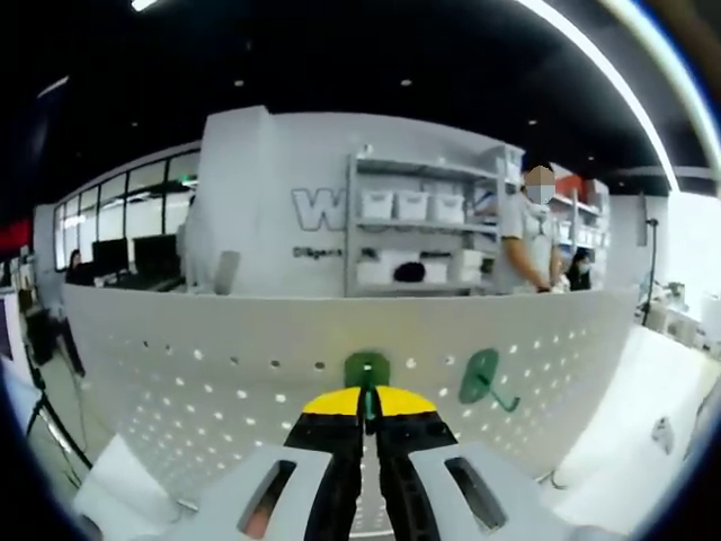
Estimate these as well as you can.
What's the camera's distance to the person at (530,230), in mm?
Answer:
1138mm
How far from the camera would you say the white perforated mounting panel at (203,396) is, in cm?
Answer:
12.1cm
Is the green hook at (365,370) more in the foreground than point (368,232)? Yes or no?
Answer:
yes
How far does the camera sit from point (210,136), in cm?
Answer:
192.9cm
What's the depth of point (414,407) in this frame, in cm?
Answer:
8.0cm
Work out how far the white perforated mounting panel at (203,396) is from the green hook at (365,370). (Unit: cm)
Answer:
11.5cm
